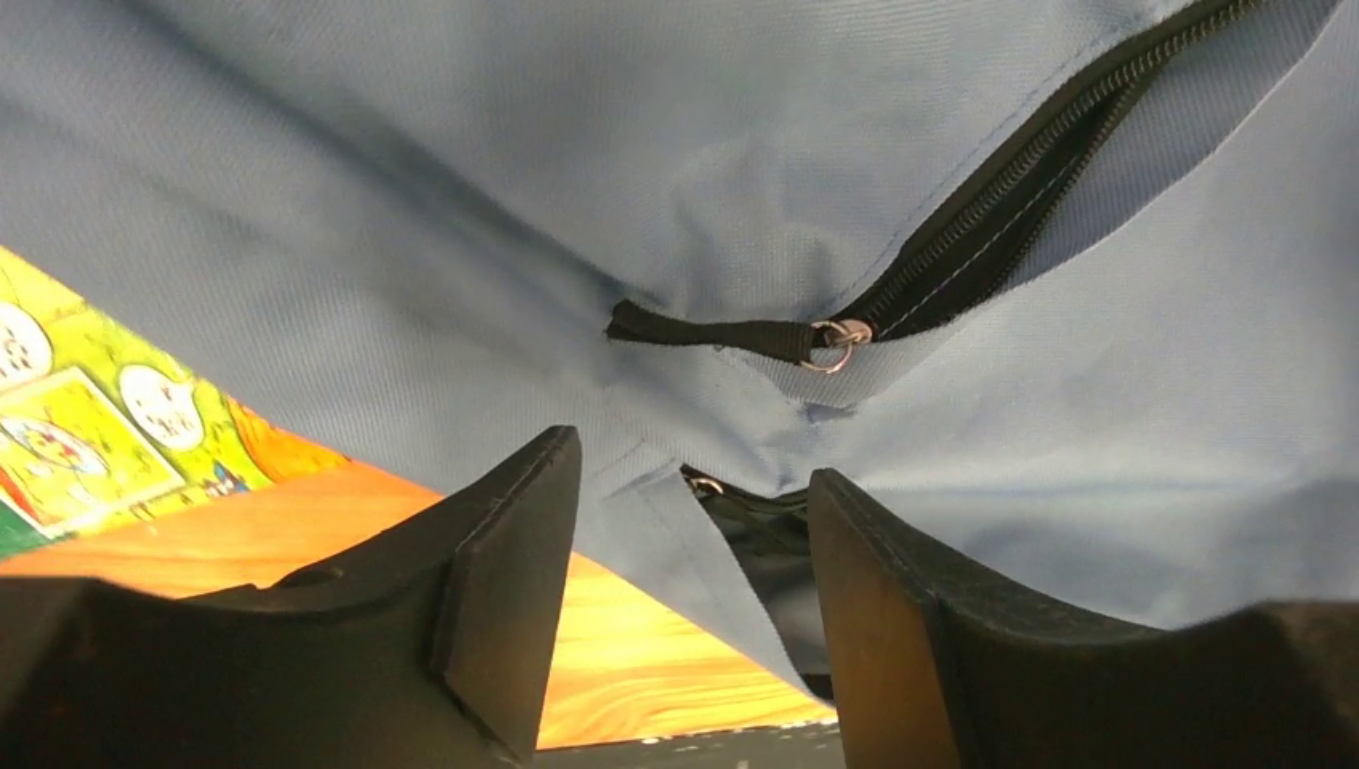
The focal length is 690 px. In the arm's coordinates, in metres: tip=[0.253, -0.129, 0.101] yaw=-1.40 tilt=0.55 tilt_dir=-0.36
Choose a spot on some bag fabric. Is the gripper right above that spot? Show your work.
Bag fabric: at (356, 191)
Spot straight below the gripper: (654, 416)
Offset right in the picture ≈ -0.058 m
Offset up in the picture ≈ 0.061 m
Picture right, in the arm's axes = (cos(yaw), sin(yaw)) = (cos(-1.40), sin(-1.40)) = (0.170, -0.985)
Picture up, in the arm's axes = (-sin(yaw), cos(yaw)) = (0.985, 0.170)
Move = offset right × picture right + offset up × picture up = -0.058 × (0.170, -0.985) + 0.061 × (0.985, 0.170) = (0.050, 0.068) m
Goal = tip + move = (0.253, -0.129) + (0.050, 0.068) = (0.303, -0.061) m
Length of the move = √(0.050² + 0.068²) = 0.084 m
Lined up (within 0.02 m)? 0.084 ≥ 0.02, so no
